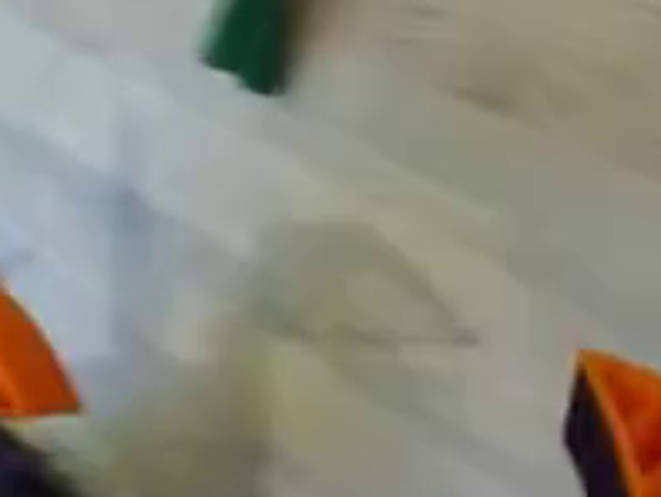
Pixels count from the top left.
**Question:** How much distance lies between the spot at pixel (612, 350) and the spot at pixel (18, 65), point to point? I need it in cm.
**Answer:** About 34.2 centimeters.

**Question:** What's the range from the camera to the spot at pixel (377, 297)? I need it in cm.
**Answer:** About 44.9 centimeters.

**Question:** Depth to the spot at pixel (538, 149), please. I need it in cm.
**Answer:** About 40.0 centimeters.

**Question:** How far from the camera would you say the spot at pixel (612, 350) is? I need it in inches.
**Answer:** About 15.3 inches.

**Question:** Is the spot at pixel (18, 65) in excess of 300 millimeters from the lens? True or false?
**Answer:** True.

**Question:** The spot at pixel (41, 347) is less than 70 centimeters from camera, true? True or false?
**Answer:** True.

